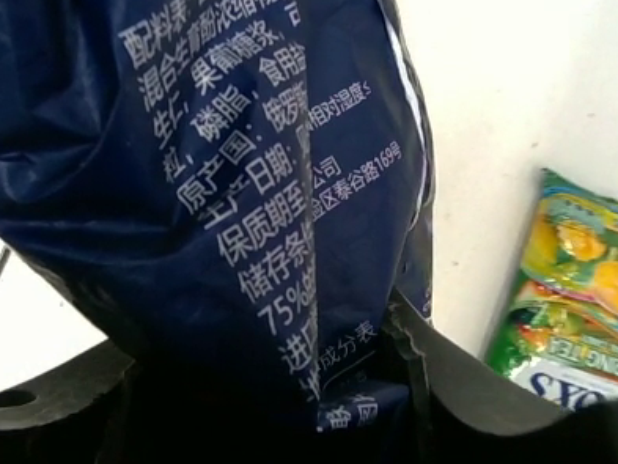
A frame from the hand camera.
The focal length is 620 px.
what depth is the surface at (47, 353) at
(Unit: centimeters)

Roughly 34.6 cm from the viewpoint.

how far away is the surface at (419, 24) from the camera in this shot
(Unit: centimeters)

The depth is 38.4 cm.

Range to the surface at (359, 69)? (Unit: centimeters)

11.6 cm, roughly.

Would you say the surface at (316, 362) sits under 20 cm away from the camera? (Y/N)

Y

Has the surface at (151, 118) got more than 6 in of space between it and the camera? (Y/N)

N

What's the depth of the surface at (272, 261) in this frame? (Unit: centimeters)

I'd estimate 8.4 cm.

